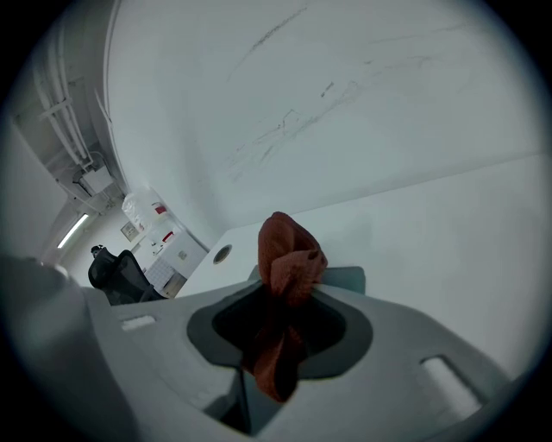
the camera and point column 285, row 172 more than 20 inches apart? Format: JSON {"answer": false}
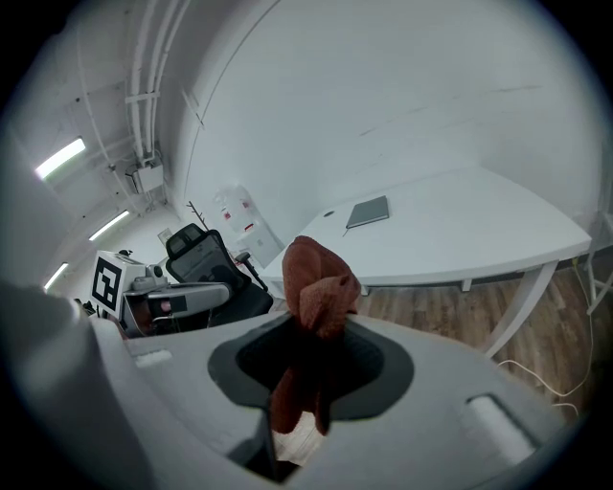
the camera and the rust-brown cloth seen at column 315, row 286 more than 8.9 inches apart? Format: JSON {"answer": false}
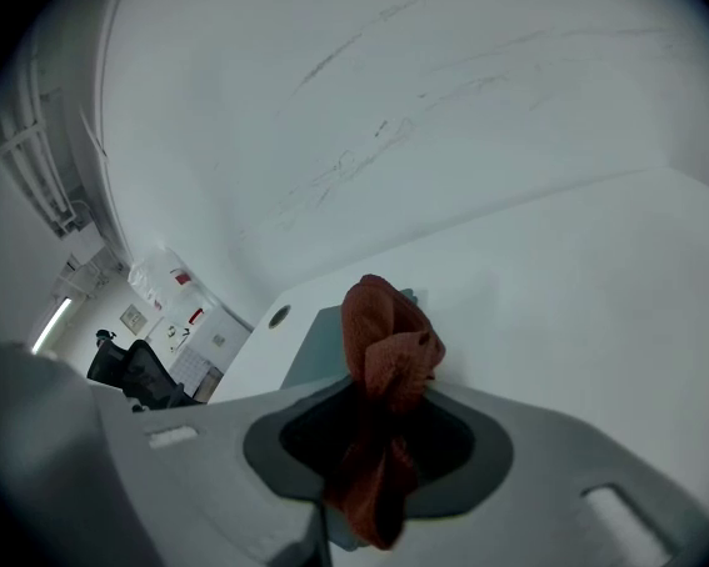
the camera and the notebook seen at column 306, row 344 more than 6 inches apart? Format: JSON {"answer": true}
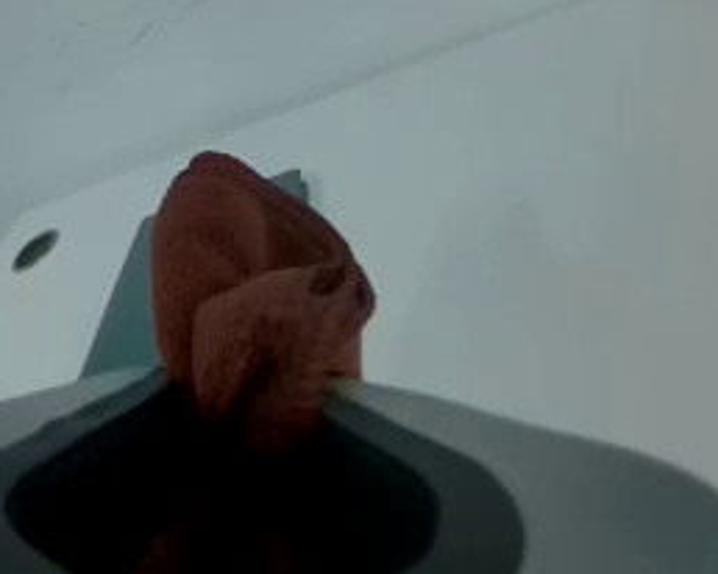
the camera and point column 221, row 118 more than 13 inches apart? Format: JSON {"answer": true}
